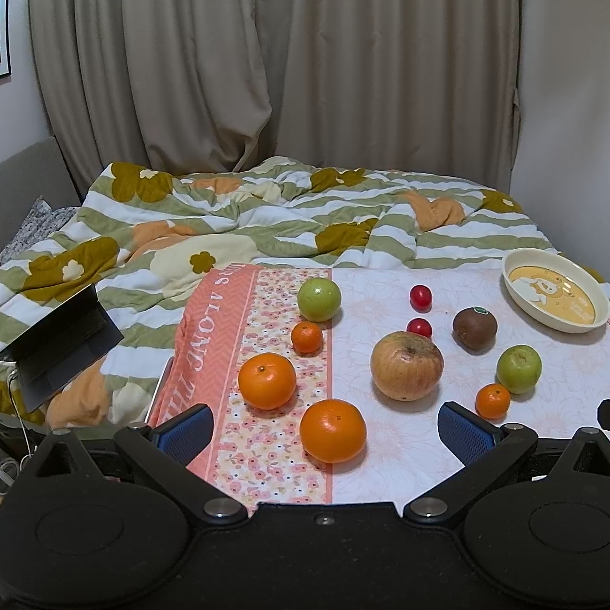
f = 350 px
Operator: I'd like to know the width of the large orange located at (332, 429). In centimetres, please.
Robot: About 5.6 cm
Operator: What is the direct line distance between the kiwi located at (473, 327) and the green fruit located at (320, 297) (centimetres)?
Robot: About 18.6 cm
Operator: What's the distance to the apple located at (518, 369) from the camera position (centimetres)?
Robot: About 33.3 cm
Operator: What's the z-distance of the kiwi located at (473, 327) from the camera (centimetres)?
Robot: About 38.8 cm
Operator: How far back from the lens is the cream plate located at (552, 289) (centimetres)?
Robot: About 49.1 cm
